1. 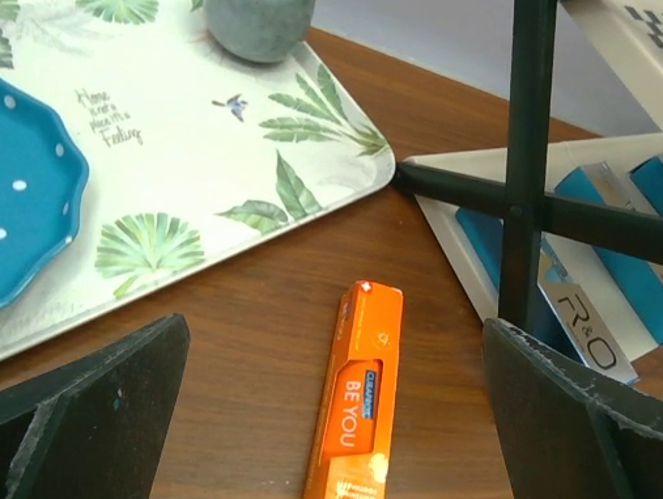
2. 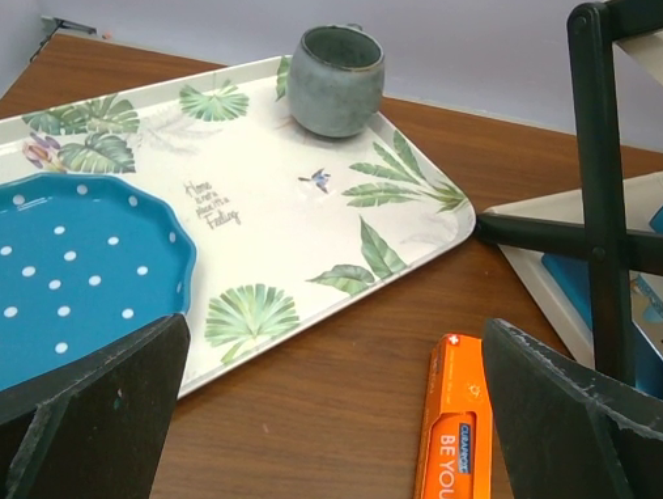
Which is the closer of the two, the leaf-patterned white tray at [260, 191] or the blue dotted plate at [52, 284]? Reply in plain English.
The blue dotted plate is closest.
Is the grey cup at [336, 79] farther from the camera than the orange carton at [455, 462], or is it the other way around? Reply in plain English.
the grey cup
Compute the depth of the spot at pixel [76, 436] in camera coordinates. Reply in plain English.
Its depth is about 93 millimetres.
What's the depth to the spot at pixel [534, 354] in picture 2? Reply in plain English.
That's 110 millimetres.
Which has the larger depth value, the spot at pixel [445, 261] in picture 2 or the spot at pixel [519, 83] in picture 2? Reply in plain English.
The spot at pixel [519, 83] in picture 2, by depth.
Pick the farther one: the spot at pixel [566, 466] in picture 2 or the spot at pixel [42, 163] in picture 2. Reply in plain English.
It would be the spot at pixel [42, 163] in picture 2.
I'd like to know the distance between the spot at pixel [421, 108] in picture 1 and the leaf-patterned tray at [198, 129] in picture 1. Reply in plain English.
They're about 257 millimetres apart.
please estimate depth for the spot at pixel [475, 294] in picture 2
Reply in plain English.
It's roughly 438 millimetres from the lens.
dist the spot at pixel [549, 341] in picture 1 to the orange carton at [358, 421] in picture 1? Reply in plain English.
That's roughly 165 millimetres.
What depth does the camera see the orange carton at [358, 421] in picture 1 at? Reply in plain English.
It's about 320 millimetres away.
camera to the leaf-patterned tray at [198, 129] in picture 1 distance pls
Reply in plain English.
Maybe 420 millimetres.
